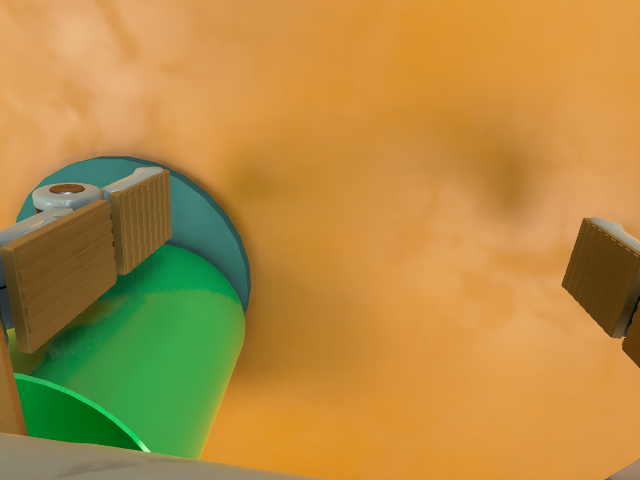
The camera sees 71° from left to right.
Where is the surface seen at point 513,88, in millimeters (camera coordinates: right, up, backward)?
(90, 71, -210)

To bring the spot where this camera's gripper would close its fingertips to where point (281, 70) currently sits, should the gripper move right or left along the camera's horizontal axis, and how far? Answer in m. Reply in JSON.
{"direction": "left", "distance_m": 0.039}

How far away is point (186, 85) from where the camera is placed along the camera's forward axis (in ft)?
0.73

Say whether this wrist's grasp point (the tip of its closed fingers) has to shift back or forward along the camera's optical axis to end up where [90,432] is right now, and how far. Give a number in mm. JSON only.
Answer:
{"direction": "forward", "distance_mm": 32}

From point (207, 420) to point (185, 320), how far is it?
0.140 ft

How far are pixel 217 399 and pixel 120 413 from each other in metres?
0.07

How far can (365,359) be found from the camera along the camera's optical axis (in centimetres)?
27.1

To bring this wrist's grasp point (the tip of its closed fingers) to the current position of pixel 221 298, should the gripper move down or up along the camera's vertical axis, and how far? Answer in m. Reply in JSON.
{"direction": "down", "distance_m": 0.036}

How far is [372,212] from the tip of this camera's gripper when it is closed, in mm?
40

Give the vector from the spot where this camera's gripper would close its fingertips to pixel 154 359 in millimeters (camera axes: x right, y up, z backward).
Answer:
(-82, -50, 32)

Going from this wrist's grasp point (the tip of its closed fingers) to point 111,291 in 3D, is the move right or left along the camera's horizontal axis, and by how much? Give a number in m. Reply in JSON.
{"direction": "left", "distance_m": 0.108}

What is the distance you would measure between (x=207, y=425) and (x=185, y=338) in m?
0.04

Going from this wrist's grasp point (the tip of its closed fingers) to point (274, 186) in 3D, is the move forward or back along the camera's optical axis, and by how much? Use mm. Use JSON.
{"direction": "forward", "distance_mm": 38}

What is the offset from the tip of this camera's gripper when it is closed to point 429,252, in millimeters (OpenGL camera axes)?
(38, -13, -44)

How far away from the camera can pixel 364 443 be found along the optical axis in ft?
0.97

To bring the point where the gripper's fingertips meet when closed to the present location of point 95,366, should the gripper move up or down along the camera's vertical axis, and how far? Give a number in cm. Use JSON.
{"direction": "down", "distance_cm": 4.7}

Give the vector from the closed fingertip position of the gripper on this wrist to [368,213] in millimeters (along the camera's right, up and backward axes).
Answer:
(5, 8, -39)

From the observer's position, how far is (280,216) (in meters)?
0.24

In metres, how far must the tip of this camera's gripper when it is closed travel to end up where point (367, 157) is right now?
0.05

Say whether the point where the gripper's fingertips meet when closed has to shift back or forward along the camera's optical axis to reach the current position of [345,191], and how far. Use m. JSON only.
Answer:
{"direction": "forward", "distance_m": 0.035}
